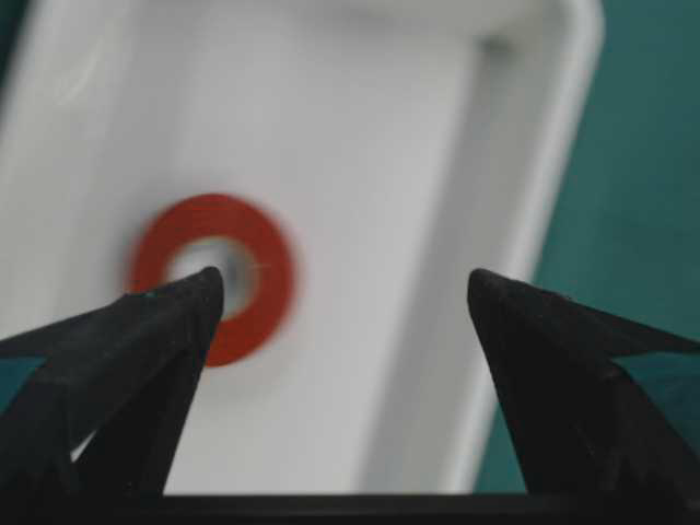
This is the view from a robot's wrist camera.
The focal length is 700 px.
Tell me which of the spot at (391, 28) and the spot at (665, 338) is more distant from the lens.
The spot at (391, 28).
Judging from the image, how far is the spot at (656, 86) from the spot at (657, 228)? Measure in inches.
2.5 in.
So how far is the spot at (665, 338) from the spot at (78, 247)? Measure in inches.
10.7 in.
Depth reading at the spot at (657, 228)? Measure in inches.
12.3 in.
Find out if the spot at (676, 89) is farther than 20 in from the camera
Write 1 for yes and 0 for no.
0
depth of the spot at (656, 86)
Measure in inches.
12.4 in.
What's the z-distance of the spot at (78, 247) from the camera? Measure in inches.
12.6 in.
